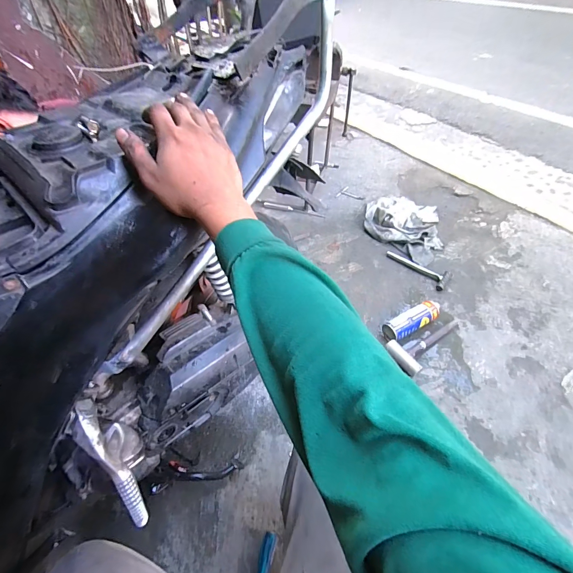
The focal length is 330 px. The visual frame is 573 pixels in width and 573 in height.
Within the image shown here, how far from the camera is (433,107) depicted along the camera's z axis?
2.40 metres

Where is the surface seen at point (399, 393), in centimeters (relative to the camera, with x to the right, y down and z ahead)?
(7.8, 7.3, 22.6)

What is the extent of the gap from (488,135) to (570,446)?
6.416ft

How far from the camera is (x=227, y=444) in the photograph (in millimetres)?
868

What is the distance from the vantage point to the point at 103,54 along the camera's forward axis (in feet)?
4.63

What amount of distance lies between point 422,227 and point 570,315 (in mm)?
600

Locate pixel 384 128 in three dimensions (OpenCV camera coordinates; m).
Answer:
(0.704, -1.127, 2.358)

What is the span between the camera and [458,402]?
0.93 meters

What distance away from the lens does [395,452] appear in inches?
8.01

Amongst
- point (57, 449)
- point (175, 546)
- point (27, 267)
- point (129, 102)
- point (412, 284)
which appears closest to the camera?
point (27, 267)

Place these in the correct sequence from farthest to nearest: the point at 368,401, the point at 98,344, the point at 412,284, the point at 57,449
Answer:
the point at 412,284 → the point at 57,449 → the point at 98,344 → the point at 368,401

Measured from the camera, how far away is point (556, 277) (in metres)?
1.24

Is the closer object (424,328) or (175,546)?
(175,546)

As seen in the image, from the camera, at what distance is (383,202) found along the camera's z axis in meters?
1.53

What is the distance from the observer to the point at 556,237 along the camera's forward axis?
140.8 centimetres

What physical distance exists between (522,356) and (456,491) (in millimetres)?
1071

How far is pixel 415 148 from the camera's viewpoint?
2.12 metres

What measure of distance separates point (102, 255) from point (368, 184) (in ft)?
5.19

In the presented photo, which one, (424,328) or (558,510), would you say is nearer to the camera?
(558,510)

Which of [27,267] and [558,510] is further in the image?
[558,510]

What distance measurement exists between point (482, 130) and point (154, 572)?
104.12 inches

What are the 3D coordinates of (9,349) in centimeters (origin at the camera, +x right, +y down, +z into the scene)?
(-29.0, 6.6, 34.6)

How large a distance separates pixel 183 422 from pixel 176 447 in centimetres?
29.6
